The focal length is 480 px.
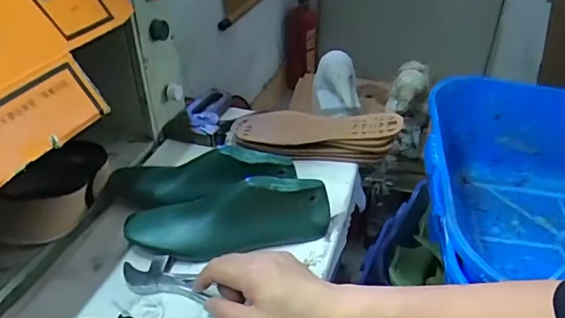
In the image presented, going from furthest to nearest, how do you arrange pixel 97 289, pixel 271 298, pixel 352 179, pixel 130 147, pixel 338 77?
pixel 338 77 → pixel 130 147 → pixel 352 179 → pixel 97 289 → pixel 271 298

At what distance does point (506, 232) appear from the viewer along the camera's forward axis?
2.567 feet

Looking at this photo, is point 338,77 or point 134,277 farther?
point 338,77

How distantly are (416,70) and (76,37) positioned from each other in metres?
0.705

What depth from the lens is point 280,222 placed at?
565 millimetres

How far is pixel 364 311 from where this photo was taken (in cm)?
43.5

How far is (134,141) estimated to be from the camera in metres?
0.736

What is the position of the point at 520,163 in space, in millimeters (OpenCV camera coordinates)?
(443, 8, 865)

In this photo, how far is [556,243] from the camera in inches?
30.10

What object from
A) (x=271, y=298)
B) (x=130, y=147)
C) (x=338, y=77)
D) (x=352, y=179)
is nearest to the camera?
(x=271, y=298)

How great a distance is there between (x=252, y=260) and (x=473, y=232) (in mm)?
454

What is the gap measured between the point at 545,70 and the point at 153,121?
185.9cm

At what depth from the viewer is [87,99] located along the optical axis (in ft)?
1.622

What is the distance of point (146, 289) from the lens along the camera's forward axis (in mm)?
523

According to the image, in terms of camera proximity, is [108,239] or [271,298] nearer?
[271,298]

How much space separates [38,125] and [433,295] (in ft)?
1.276

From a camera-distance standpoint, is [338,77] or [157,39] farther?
[338,77]

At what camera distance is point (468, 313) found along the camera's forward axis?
41.1 cm

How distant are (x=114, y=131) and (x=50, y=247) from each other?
208 mm

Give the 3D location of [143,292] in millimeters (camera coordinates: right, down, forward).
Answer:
(-146, 142, 522)

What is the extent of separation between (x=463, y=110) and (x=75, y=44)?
24.05 inches

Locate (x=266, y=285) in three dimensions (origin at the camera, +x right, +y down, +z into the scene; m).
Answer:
(-0.015, 0.119, 0.455)

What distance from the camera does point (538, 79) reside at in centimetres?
203.6
